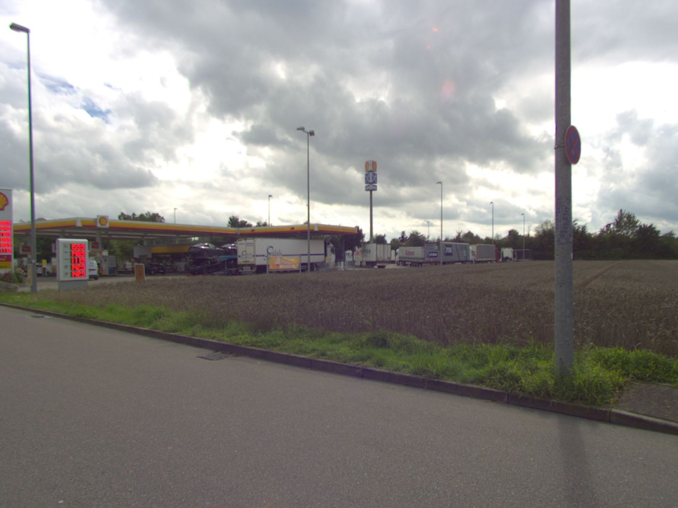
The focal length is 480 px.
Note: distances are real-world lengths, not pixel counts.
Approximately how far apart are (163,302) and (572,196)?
11420 millimetres

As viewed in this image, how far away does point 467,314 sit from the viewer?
7913 mm

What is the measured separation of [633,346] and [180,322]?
8750 mm

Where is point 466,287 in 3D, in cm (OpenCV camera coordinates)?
(385, 100, 1448)

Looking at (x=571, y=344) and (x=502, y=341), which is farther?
(x=502, y=341)

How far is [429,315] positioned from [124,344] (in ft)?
19.7

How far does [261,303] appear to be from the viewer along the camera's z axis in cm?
1149

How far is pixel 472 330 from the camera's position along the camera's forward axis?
25.3 feet

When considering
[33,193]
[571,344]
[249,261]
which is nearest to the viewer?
[571,344]

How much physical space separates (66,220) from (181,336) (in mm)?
44555

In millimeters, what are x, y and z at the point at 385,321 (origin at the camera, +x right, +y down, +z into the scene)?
(837, 1192, 8737)

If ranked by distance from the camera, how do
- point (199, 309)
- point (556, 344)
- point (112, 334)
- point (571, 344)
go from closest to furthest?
point (571, 344), point (556, 344), point (112, 334), point (199, 309)

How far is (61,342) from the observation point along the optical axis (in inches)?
390

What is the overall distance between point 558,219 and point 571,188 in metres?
0.34

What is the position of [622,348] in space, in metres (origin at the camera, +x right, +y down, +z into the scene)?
(3.38, 1.10, 5.70)

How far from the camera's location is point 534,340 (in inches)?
246

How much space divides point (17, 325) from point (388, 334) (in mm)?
10624

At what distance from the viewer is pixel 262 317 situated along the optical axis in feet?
31.7

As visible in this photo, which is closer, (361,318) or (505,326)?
(505,326)

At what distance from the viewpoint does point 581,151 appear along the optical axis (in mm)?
5296

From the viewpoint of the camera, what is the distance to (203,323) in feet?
34.0

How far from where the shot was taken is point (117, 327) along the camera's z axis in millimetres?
11695

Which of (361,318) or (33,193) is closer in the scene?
(361,318)
